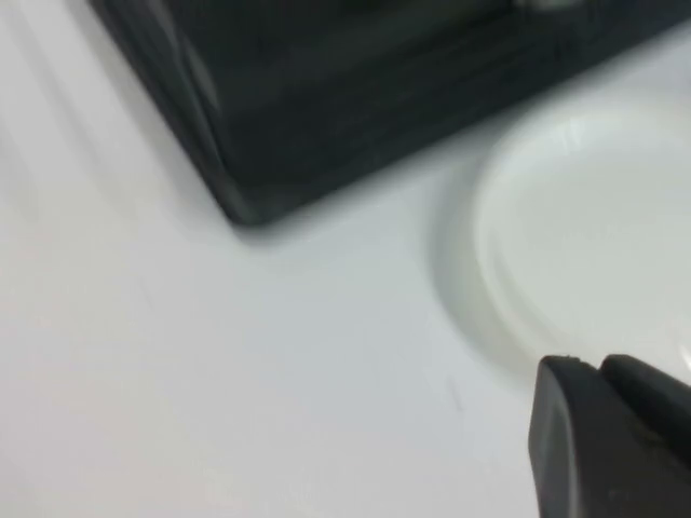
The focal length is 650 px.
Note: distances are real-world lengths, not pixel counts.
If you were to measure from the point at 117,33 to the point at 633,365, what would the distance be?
38.4 centimetres

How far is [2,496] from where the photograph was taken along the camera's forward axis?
0.295 meters

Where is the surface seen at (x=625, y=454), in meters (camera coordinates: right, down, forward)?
(0.033, 0.023, 0.079)

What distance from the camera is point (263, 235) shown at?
363 millimetres

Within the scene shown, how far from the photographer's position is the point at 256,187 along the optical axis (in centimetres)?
35.6

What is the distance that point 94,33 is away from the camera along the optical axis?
422 millimetres

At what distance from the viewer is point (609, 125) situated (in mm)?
397

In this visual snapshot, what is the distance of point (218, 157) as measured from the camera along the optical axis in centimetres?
35.5

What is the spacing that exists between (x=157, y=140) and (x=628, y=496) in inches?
14.26

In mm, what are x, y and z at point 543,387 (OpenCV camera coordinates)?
(33, 21, 113)

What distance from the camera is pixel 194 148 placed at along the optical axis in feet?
1.205

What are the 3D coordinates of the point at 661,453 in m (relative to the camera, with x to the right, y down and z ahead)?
(0.038, 0.023, 0.080)

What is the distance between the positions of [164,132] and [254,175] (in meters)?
0.075

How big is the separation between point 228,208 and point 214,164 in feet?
0.082

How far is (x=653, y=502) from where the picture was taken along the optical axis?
0.222 ft

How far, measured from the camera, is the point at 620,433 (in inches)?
3.34

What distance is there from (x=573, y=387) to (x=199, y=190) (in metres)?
0.306

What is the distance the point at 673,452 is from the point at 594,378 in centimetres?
2.1
